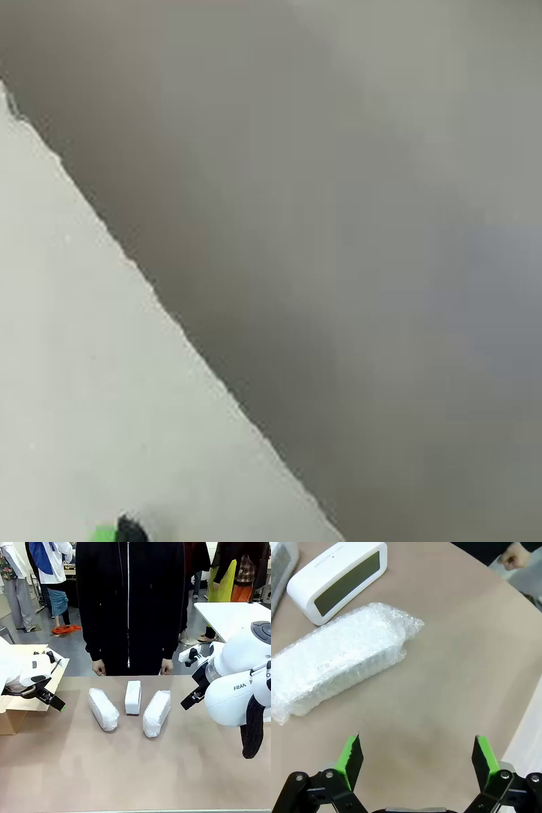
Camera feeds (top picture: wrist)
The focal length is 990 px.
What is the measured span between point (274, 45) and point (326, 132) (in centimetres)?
2.9

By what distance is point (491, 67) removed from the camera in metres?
0.248

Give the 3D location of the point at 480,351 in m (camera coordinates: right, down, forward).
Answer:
(0.052, 0.020, 0.244)

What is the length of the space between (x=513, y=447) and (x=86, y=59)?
0.162m

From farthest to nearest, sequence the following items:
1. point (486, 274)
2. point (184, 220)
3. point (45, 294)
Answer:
point (184, 220)
point (486, 274)
point (45, 294)

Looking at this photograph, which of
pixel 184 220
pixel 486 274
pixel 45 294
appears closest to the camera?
pixel 45 294

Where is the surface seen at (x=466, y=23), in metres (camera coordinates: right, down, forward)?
(0.051, -0.065, 0.251)

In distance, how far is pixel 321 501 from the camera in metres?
0.252

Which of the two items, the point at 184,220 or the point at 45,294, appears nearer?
the point at 45,294

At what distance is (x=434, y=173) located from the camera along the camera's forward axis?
0.251m

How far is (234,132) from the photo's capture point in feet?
0.877

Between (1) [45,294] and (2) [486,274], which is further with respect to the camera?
(2) [486,274]

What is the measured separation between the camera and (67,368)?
0.149m

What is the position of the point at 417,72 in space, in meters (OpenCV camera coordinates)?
(0.038, -0.052, 0.254)

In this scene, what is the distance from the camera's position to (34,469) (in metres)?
0.150

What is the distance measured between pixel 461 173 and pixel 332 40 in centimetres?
5.1

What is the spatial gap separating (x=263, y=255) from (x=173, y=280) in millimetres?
27

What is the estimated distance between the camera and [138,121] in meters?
0.276

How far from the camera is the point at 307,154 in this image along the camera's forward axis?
10.27 inches

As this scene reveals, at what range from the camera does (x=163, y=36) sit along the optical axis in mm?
276
